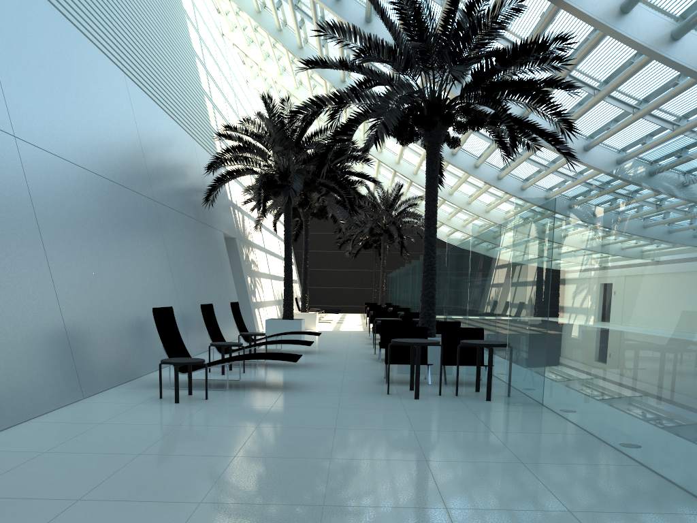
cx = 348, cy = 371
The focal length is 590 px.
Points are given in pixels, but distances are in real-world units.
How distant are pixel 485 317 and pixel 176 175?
27.7 feet

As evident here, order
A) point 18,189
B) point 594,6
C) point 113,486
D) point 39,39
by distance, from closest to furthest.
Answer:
point 113,486 < point 18,189 < point 39,39 < point 594,6

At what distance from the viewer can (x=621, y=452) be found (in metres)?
5.48

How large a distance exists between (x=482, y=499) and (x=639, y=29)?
374 inches

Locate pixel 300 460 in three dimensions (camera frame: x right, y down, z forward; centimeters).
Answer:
(-41, 75, 501)

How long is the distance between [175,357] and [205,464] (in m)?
4.16

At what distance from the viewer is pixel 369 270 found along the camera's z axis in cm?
4088

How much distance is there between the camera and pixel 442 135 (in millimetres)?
10562

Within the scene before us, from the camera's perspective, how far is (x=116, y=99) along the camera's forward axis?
11.0 meters

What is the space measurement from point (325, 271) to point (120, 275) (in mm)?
31903

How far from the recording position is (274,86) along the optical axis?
101ft

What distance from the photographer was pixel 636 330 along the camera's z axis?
525 cm

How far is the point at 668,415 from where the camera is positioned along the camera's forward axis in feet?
15.3

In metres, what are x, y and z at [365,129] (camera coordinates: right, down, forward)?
(0.76, -10.59, 25.94)

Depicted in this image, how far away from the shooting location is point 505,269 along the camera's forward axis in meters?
9.92

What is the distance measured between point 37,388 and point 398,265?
35.7 metres

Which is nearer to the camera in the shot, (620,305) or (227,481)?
(227,481)

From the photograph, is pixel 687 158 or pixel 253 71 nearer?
pixel 687 158

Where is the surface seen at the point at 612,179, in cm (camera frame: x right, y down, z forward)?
(258, -188, 579)

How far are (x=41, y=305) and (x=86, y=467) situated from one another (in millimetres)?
3183

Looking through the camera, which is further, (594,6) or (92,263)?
(594,6)

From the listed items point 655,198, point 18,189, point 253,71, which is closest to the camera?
point 655,198

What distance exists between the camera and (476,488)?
172 inches
